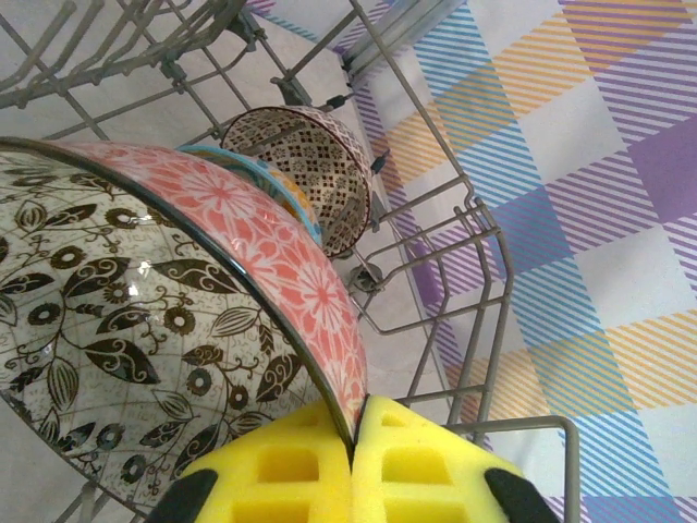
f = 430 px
<question>Relative to the camera, is the spot at pixel x=328, y=77 nearer than the red bowl at pixel x=163, y=316? (Y/N)</question>
<answer>N</answer>
<question>Is the spot at pixel x=101, y=208 in excess of 20 cm from the lens? (Y/N)</question>
<answer>N</answer>
<question>Depth check: which is nearer the camera, the spot at pixel x=205, y=194 or the spot at pixel x=71, y=461? Reply in plain English.</question>
<answer>It looks like the spot at pixel x=205, y=194 is nearer.</answer>
<question>How far from the camera would you say the spot at pixel x=453, y=256 is? (Unit: cm) Reply in plain English.</question>
<answer>About 57.8 cm from the camera.</answer>
<question>Distance of the spot at pixel x=448, y=470 from the lens? (Unit: cm) Reply in plain English.</question>
<answer>It's roughly 6.7 cm from the lens.</answer>
<question>What's the depth to the spot at pixel x=60, y=422? (Unit: cm) Reply in plain English.</question>
<answer>It's roughly 13.2 cm from the lens.</answer>
